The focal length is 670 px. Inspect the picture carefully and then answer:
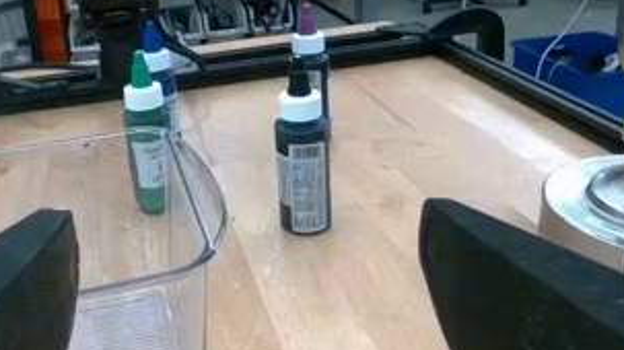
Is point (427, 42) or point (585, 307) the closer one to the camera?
point (585, 307)

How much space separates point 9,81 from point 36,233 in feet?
2.342

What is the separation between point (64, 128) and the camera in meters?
0.655

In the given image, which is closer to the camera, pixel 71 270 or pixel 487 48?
pixel 71 270

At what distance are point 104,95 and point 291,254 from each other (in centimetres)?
38.8

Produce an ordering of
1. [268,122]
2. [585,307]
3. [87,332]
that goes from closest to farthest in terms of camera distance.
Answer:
1. [585,307]
2. [87,332]
3. [268,122]

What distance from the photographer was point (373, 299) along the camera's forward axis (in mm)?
397

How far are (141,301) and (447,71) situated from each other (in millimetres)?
487

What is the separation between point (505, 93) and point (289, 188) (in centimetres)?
32.9

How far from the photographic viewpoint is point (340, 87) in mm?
732

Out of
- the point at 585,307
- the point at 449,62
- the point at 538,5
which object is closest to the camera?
the point at 585,307

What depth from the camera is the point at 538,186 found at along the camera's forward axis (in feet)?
1.701

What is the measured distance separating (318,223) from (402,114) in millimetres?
231

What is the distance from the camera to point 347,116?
65.5 centimetres

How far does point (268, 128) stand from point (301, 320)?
28.7 cm

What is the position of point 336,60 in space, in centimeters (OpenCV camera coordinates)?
(2.7, -13.5, 79.8)

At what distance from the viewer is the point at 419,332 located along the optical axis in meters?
0.372

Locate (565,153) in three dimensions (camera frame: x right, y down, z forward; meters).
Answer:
(0.192, -0.019, 0.563)

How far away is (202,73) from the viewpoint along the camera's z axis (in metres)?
0.765

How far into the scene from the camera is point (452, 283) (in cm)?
10.4

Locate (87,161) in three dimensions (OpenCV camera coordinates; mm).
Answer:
(-201, -11, 577)

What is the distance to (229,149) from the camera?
594 mm

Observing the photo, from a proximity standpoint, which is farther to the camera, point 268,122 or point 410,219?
point 268,122
